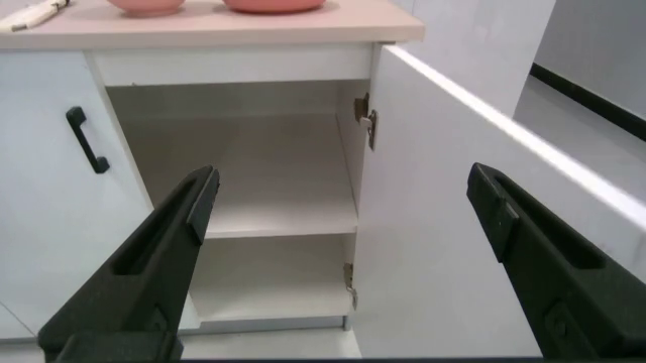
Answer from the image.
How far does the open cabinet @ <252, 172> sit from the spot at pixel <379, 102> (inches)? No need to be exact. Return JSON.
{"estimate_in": 15}

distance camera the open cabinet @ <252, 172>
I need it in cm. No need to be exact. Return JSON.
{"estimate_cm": 73}

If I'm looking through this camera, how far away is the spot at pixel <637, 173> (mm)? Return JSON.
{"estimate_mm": 1312}

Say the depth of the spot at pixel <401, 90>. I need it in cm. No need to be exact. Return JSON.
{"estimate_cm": 38}

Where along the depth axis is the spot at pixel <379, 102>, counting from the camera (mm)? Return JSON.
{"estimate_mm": 450}

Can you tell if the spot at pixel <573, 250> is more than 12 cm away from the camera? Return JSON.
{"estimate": false}

